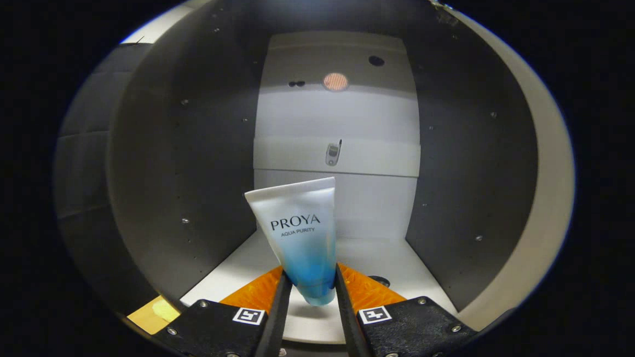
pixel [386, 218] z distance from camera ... 35 cm
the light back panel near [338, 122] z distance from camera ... 34 cm
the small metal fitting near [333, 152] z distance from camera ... 34 cm
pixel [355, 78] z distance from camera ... 32 cm
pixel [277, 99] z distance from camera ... 34 cm
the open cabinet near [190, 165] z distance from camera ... 18 cm
